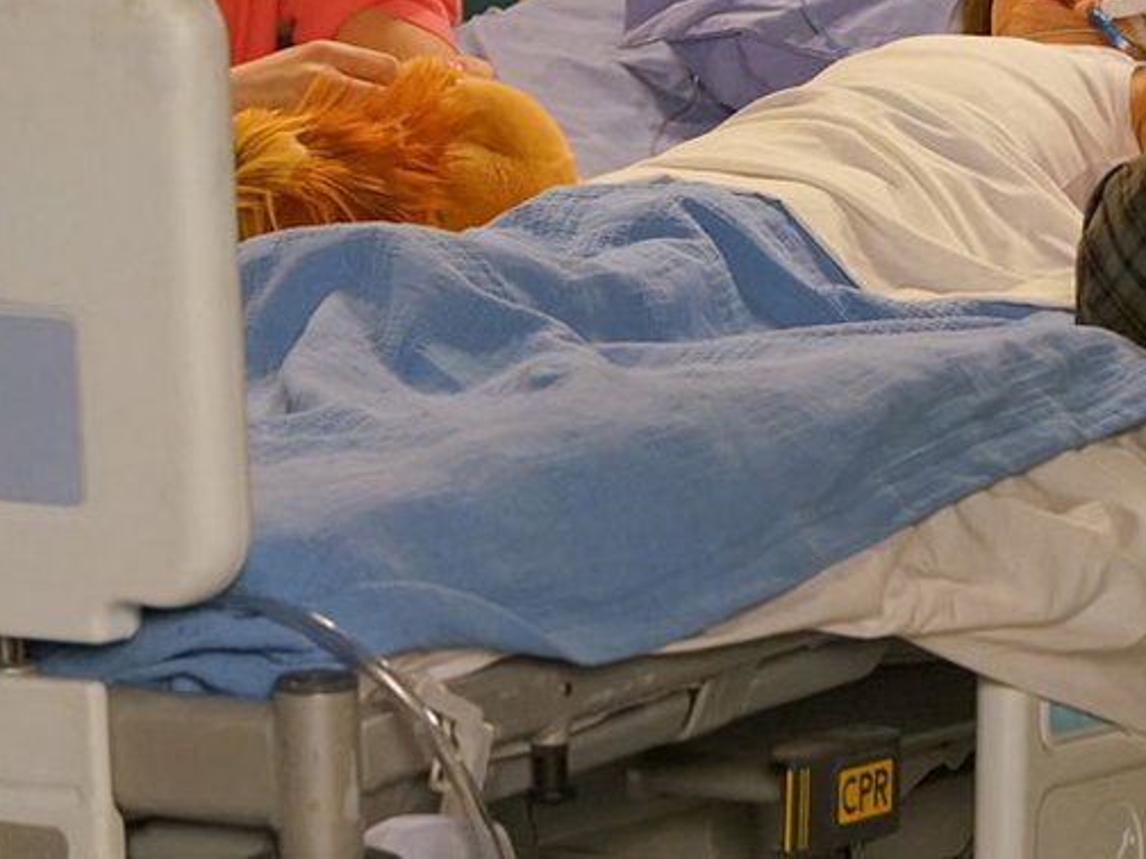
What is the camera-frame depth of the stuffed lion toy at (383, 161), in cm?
365.8
